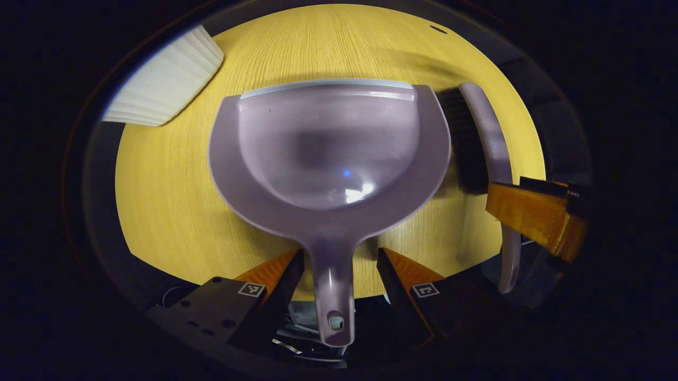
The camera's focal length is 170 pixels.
The point at <436, 290> and the point at <293, 81>: which one is nearer to the camera?
the point at <436, 290>
Tell me how much more distant the point at <314, 171> is than the point at <424, 293>. Roughly is fine.
3 inches
How far is the point at <362, 131> from me, looking through this camera? Roughly is fine.
5 inches
which of the point at <434, 248> and the point at <423, 303> does the camera see from farther away
the point at <434, 248>
what is distance between the point at <436, 290> and the point at <434, 248>
Roughly is fine.
4 inches
